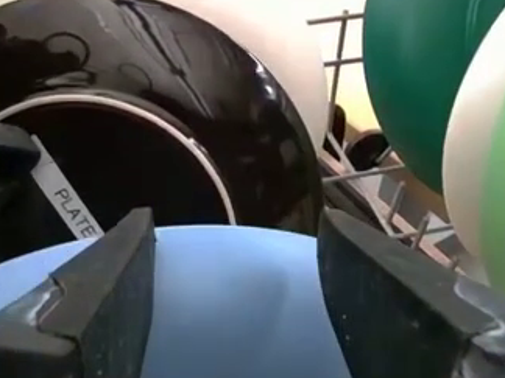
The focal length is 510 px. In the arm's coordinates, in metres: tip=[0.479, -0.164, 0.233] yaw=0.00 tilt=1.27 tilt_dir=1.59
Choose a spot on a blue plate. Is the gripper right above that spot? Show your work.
Blue plate: pixel (245, 369)
Where the gripper would land: (240, 264)
Gap right in the image ≈ 0.000 m
Gap up in the image ≈ -0.013 m
Image right, in the arm's axes = (cos(yaw), sin(yaw)) = (cos(0.00), sin(0.00)) = (1.000, 0.000)
Image up, in the arm's axes = (-sin(yaw), cos(yaw)) = (0.000, 1.000)
Move = gap right · image right + gap up · image up = 0.000 · (1.000, 0.000) + (-0.013) · (0.000, 1.000) = (0.000, -0.013) m
Target = tip + move = (0.479, -0.164) + (0.000, -0.013) = (0.479, -0.177) m
Length of the move = √(0.000² + (-0.013)²) = 0.013 m
Lined up (within 0.02 m)? 0.013 < 0.02, so yes
